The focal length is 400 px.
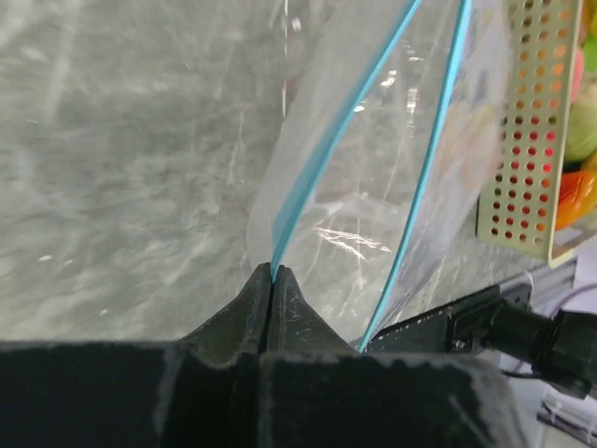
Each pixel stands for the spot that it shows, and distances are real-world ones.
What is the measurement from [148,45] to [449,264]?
365mm

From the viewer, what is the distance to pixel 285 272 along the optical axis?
0.436ft

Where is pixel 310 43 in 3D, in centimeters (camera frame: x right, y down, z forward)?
(0.8, -12.5, 27.8)

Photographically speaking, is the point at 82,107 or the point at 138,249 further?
the point at 138,249

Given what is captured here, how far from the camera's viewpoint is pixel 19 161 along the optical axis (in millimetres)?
189

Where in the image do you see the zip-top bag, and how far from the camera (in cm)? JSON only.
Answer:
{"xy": [366, 220], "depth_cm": 34.7}

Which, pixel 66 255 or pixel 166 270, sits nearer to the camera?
pixel 66 255

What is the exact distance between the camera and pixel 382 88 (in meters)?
0.332

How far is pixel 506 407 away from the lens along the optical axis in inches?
1.24

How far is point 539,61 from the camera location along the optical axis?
14.66 inches

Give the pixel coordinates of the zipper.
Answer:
(337, 131)

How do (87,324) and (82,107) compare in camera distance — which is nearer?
(82,107)

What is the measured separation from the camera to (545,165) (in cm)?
38.7

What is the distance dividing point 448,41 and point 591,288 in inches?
21.78

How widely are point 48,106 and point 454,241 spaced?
0.392 m

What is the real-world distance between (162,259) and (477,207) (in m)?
0.356

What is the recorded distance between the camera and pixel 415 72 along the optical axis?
1.155 feet

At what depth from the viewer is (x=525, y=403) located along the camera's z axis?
2.243ft

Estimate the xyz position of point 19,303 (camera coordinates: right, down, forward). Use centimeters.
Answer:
(-14.2, 4.0, 20.0)
